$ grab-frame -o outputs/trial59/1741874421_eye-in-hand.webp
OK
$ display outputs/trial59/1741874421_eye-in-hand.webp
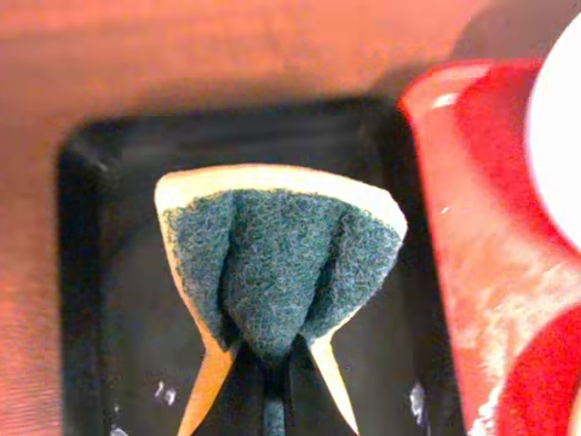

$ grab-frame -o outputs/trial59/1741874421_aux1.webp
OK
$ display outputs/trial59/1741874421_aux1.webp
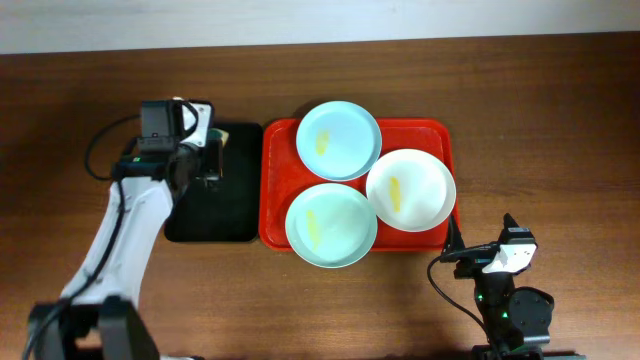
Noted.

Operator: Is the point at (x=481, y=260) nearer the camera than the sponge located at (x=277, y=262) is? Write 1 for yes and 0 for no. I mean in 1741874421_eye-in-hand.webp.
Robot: 0
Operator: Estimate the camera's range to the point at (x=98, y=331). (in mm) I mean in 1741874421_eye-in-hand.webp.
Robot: 213
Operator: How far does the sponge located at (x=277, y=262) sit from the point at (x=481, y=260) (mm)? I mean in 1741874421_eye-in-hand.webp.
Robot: 204
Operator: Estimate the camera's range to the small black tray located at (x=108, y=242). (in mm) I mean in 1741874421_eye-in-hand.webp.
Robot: 227
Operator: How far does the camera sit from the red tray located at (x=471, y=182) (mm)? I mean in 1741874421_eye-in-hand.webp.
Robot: 252
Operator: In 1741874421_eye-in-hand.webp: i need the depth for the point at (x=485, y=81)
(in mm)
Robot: 257
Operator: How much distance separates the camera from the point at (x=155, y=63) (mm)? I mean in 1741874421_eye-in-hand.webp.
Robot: 256
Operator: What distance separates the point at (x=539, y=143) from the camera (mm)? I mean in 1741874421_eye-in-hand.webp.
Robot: 229
